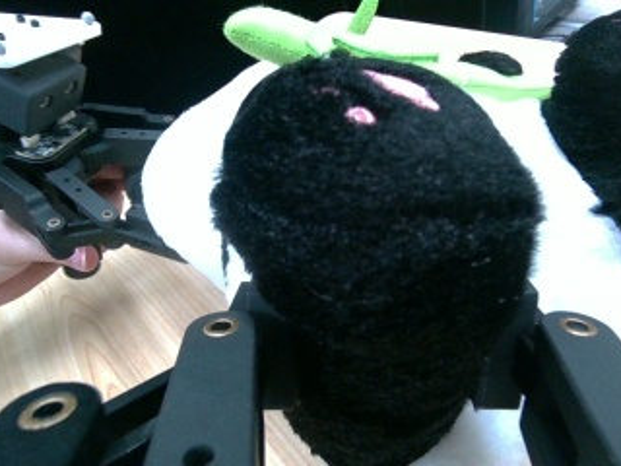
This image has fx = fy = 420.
Hey, which is nearer the camera, the point at x=297, y=393 or the point at x=65, y=233? The point at x=297, y=393.
Hey, which is nearer the camera, the black leg located at x=385, y=241 or the point at x=321, y=410? The black leg located at x=385, y=241.
Hey, which is nearer the camera, the point at x=32, y=80 or the point at x=439, y=169? The point at x=439, y=169.
